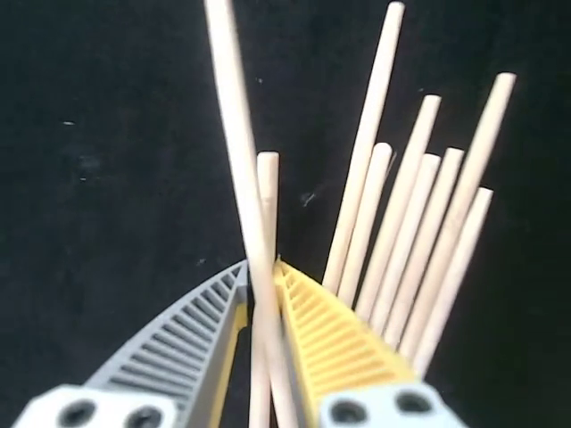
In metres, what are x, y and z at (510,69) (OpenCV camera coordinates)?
(0.070, -0.042, 0.122)

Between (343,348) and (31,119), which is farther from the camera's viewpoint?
(31,119)

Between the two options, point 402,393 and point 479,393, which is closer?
point 402,393

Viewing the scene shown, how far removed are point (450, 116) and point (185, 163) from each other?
0.279ft

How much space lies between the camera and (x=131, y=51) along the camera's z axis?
12.6 cm

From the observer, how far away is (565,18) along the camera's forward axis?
118 millimetres

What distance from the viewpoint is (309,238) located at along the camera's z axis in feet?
0.446

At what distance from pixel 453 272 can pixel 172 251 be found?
95 mm

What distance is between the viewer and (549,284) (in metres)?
0.136

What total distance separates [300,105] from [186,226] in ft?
0.179

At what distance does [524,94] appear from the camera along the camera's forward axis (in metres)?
0.123

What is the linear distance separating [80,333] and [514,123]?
162 millimetres

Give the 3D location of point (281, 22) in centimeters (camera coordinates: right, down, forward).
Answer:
(0.2, -5.6, 12.2)

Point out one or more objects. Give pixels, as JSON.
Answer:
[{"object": "chopstick", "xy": [234, 125]}]

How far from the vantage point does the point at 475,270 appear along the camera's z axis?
0.445 ft

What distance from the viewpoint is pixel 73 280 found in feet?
0.469

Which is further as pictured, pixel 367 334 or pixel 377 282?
pixel 377 282

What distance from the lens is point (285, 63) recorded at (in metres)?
0.125
